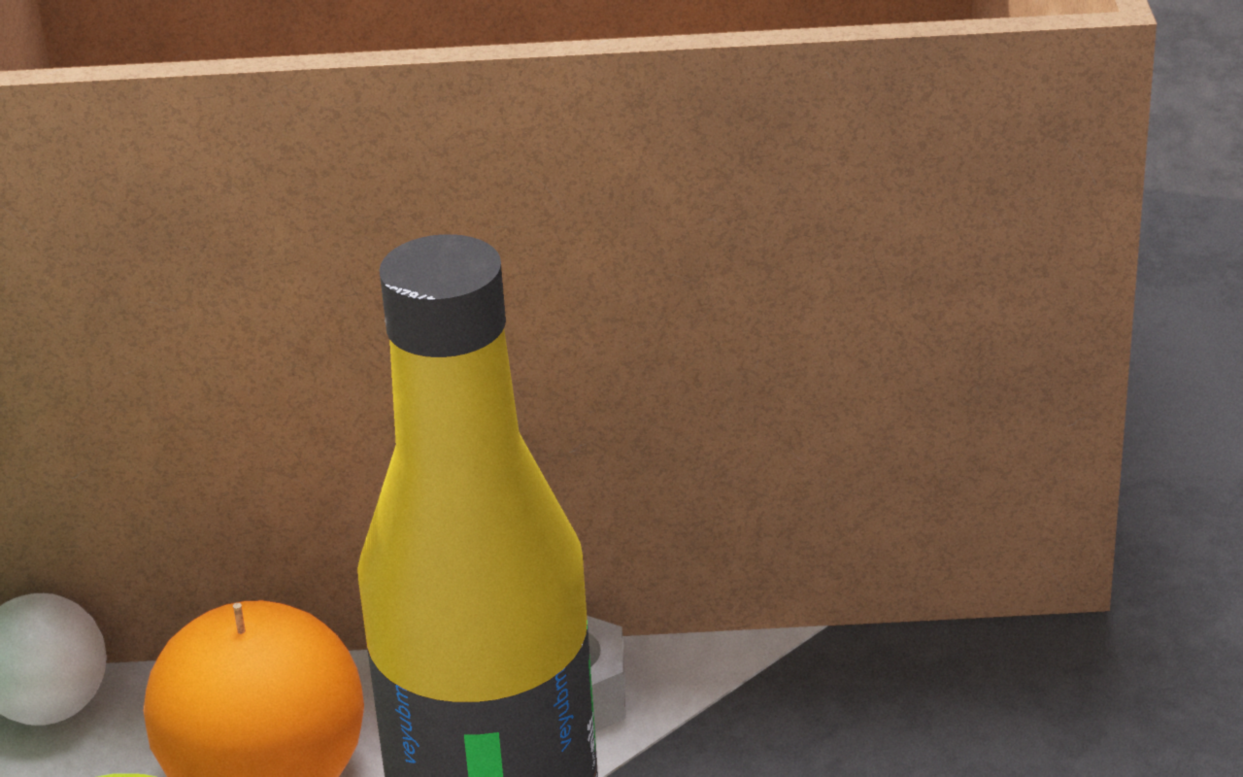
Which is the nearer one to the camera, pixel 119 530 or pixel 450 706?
pixel 450 706

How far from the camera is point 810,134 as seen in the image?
2.511 feet

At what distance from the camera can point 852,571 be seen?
0.86 metres

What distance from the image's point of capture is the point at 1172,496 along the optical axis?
0.92m

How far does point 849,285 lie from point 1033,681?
152mm

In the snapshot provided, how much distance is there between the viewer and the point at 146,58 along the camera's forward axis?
1069 mm

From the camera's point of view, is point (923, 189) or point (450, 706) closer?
point (450, 706)

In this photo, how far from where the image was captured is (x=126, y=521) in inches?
33.09

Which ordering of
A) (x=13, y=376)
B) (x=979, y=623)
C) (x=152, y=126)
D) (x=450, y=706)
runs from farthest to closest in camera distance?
(x=979, y=623), (x=13, y=376), (x=152, y=126), (x=450, y=706)

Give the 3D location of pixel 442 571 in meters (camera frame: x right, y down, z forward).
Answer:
(-0.046, 0.047, 0.660)

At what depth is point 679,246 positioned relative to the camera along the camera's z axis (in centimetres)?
78.6

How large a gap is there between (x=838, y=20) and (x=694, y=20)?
5.9 cm

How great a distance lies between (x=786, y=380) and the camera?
0.81 metres

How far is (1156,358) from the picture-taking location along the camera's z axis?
1.00 meters

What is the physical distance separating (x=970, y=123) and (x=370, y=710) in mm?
275

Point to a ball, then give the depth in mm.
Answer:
(48, 658), 825 mm

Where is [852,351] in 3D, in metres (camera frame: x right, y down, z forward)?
(0.072, -0.012, 0.810)

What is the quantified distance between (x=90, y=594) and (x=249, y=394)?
99 mm
